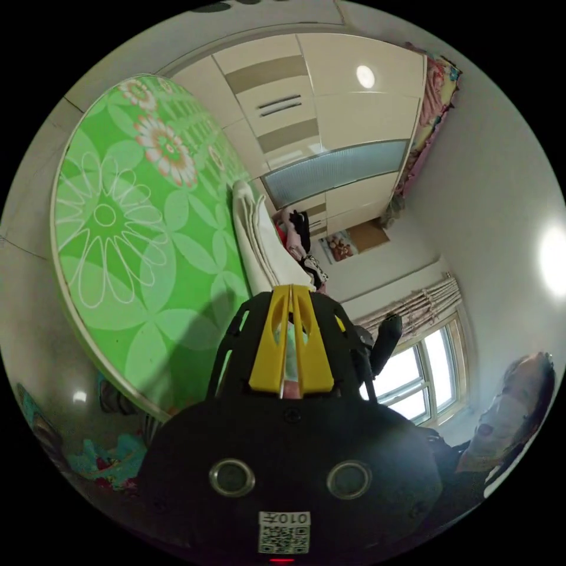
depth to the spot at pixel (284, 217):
1.62 m.
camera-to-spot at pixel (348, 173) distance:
1.37 m.
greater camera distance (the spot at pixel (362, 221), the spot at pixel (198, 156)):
The spot at pixel (362, 221).
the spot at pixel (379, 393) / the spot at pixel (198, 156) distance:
3.83 m.
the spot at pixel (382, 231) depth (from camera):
2.66 m.
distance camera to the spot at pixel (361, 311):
2.49 m.
